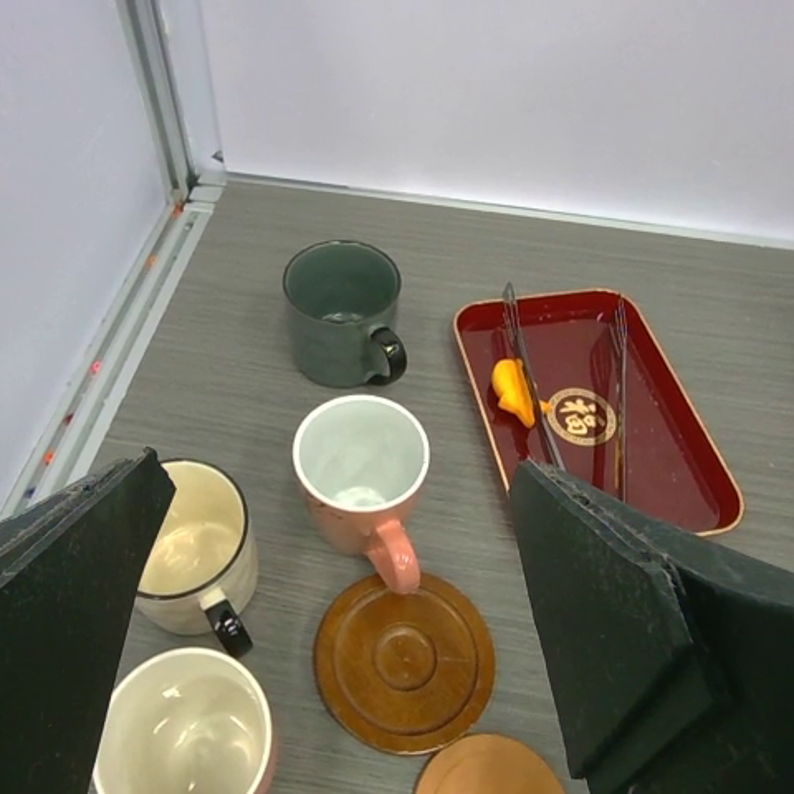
Q1. To crop this photo so the pink mug located at (361,472) stays in but the black handle located at (227,627) is cut off, which side should I trim from, right or left?
a. right b. left
A1. b

Q2. If the arm is centered on the pink mug located at (361,472) and needs to be centered on the black handle located at (227,627), does it move left or right in the camera view?
a. left b. right
A2. a

Q3. If a waterline drawn on the image rose steadily from its bottom edge, which of the pink mug located at (361,472) or the black handle located at (227,627) would it reach last?
a. the pink mug b. the black handle
A3. a

